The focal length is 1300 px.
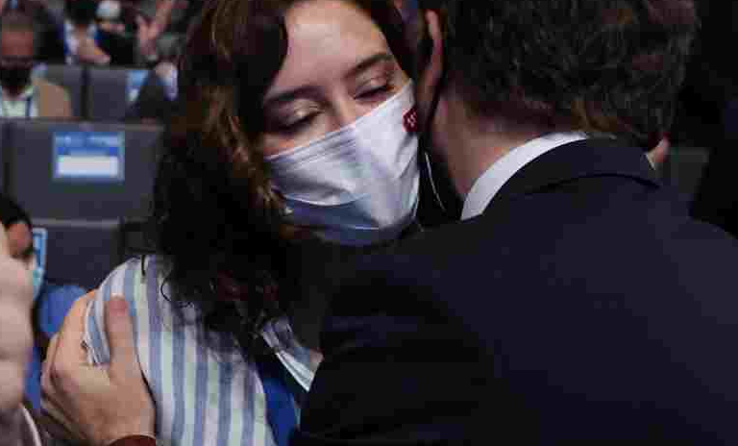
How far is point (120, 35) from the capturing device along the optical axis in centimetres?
847

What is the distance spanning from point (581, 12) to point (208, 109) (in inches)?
19.5

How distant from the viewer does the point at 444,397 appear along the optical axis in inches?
42.8

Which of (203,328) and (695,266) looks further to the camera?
(203,328)

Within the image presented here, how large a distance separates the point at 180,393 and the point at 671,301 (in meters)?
0.60

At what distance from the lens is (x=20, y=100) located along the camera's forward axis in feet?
21.0

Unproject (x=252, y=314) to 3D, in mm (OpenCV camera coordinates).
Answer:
(-138, 109, 1546)

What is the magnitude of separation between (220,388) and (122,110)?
616cm

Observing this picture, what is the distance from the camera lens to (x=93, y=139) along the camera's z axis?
5.68 meters

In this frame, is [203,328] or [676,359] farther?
[203,328]

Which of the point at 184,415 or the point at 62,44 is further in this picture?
the point at 62,44

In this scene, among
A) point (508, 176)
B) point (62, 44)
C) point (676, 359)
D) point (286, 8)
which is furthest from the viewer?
point (62, 44)

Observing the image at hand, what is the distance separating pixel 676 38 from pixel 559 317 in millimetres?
442

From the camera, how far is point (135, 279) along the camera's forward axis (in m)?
1.60

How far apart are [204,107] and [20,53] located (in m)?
5.05

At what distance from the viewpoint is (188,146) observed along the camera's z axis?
162 cm

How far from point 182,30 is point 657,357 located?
7139 mm

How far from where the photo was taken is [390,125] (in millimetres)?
1625

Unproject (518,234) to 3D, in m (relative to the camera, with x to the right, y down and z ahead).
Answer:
(0.14, 0.01, 1.19)

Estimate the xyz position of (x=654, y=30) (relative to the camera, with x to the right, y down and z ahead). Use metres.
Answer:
(0.31, -0.21, 1.37)

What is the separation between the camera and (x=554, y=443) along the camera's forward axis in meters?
1.08

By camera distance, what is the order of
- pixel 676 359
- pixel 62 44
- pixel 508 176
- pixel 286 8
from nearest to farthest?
1. pixel 676 359
2. pixel 508 176
3. pixel 286 8
4. pixel 62 44

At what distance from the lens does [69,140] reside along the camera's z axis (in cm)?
567
